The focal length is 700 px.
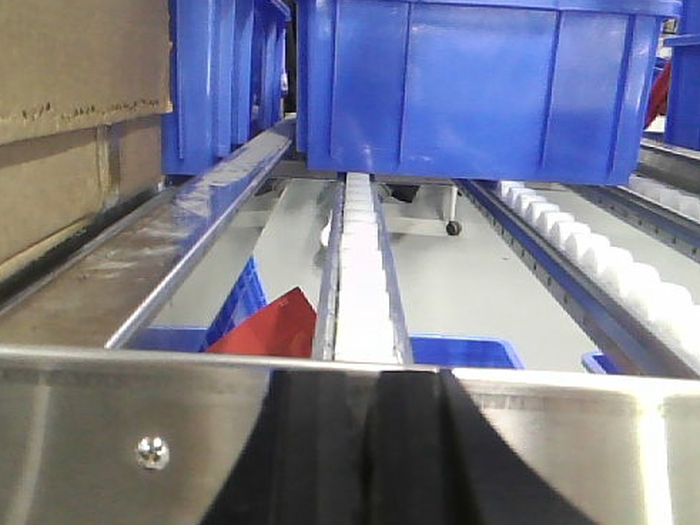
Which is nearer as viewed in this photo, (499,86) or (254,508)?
(254,508)

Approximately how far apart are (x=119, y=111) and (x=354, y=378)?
0.386 metres

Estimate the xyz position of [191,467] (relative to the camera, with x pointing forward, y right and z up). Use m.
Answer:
(0.194, -0.042, -0.055)

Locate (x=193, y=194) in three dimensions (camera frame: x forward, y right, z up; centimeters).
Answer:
(48.8, -10.9, 4.7)

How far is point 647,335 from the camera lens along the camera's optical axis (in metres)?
0.308

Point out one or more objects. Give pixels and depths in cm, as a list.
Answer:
- carton [29,94]: 31.6 cm
- roller tracks [362,278]: 35.2 cm

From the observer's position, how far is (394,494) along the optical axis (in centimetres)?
8.6

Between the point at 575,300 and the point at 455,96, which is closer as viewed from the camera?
the point at 575,300

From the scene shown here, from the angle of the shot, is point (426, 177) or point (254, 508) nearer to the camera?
point (254, 508)

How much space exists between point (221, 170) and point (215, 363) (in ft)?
1.319

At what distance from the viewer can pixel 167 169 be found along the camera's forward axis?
0.581 m

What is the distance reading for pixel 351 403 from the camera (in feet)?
0.325

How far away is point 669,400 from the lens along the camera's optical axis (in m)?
0.191

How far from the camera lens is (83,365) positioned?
19.8cm

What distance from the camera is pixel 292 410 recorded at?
0.325 ft

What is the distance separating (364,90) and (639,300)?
0.386 metres

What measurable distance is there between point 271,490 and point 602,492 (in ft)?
0.440

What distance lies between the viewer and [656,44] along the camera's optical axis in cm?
64.4
